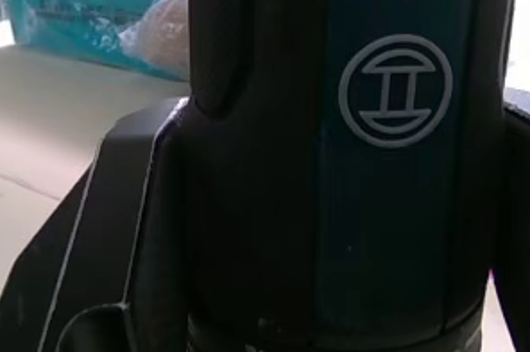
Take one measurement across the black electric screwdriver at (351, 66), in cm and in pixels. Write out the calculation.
Physical size: about 3.2 cm
Opposite edges: (191, 63), (501, 70)
Size in pixels = sqrt((501 - 191)^2 + (70 - 63)^2) = 310 px
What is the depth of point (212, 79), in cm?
7.3
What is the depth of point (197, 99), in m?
0.08
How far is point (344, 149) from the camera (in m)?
0.07
